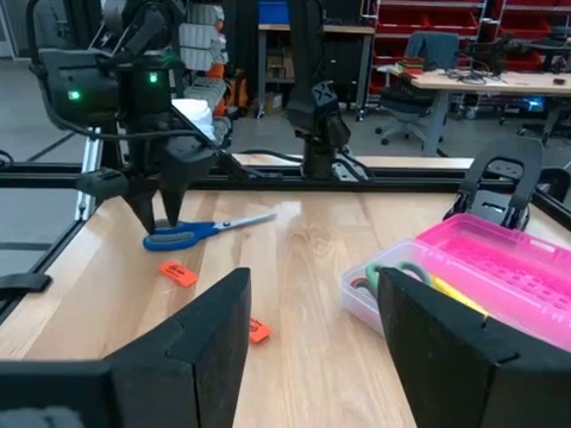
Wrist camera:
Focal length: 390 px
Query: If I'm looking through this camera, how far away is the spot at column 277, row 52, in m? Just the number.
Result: 4.070
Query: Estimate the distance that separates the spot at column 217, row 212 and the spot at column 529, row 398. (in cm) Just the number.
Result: 55.8
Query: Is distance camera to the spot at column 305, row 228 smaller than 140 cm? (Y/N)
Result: Y
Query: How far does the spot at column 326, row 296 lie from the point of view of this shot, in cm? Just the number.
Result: 42.8
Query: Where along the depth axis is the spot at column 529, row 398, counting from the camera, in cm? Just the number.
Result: 5.1
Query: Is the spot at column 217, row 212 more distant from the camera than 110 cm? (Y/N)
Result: N
